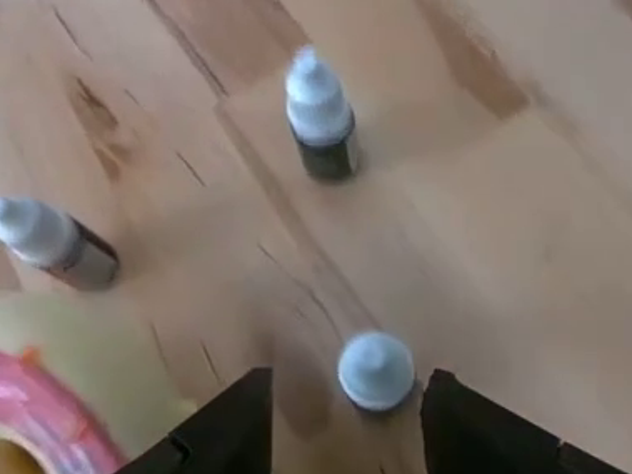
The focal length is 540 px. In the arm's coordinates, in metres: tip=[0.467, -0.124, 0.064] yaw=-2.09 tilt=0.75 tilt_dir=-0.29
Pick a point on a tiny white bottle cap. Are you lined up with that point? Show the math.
Tiny white bottle cap: pixel (376, 366)
Spot straight below the gripper: (380, 433)
Gap right in the image ≈ 0.002 m
Gap up in the image ≈ 0.013 m
Image right, in the arm's axes = (cos(yaw), sin(yaw)) = (cos(-2.09), sin(-2.09)) = (-0.496, -0.868)
Image up, in the arm's axes = (-sin(yaw), cos(yaw)) = (0.868, -0.496)
Move = gap right × image right + gap up × image up = 0.002 × (-0.496, -0.868) + 0.013 × (0.868, -0.496) = (0.010, -0.008) m
Target = tip + move = (0.467, -0.124) + (0.010, -0.008) = (0.477, -0.132) m
Length of the move = √(0.010² + (-0.008)²) = 0.013 m
Lined up (within 0.02 m)? 0.013 < 0.02, so yes
